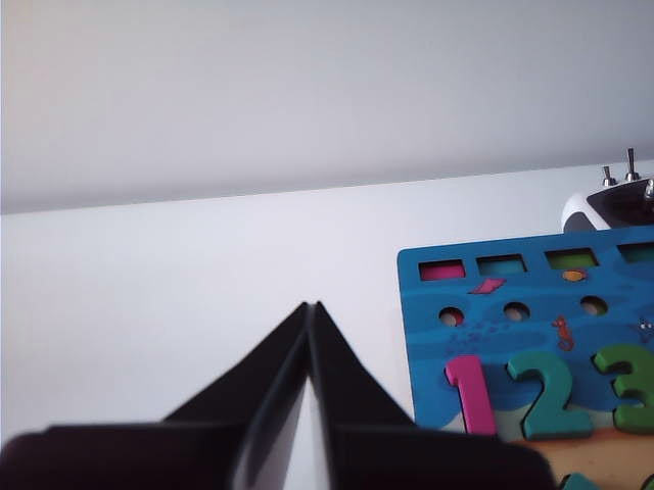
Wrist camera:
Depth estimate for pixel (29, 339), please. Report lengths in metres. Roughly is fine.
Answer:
0.37 m
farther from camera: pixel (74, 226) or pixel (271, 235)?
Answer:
Pixel (74, 226)
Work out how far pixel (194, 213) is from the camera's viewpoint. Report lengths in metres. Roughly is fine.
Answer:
0.52 m
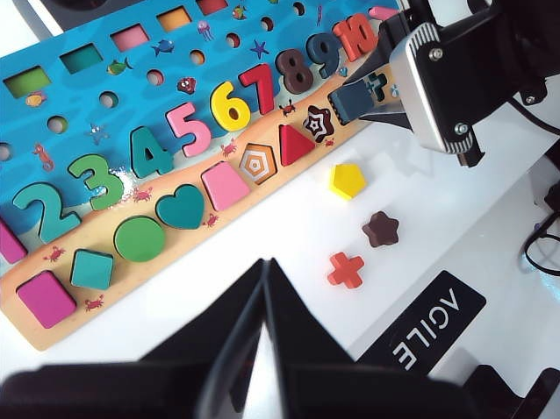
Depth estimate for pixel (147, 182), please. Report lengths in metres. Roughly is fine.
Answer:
0.31 m
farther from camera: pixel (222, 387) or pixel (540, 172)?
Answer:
Pixel (540, 172)
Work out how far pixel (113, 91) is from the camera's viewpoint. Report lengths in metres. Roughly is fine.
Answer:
0.30 m
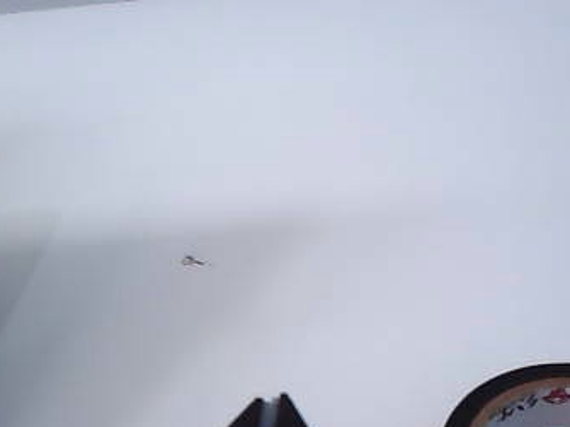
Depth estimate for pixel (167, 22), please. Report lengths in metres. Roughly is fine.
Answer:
0.49 m
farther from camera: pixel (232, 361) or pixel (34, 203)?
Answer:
Pixel (34, 203)
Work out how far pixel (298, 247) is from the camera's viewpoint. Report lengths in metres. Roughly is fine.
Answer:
0.28 m
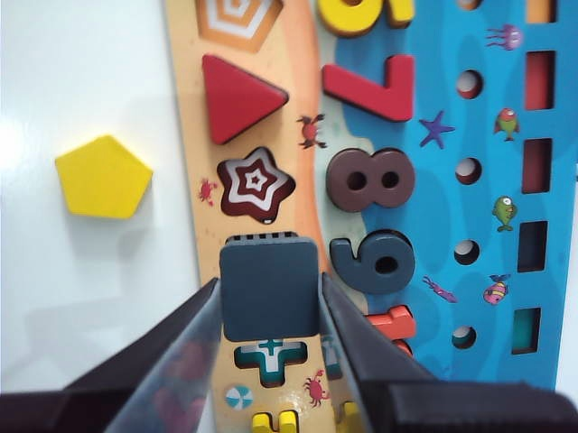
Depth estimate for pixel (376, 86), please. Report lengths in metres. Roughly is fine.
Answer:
0.17 m
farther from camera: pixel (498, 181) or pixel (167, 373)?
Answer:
Pixel (498, 181)
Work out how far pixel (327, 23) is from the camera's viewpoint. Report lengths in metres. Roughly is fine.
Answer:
0.17 m
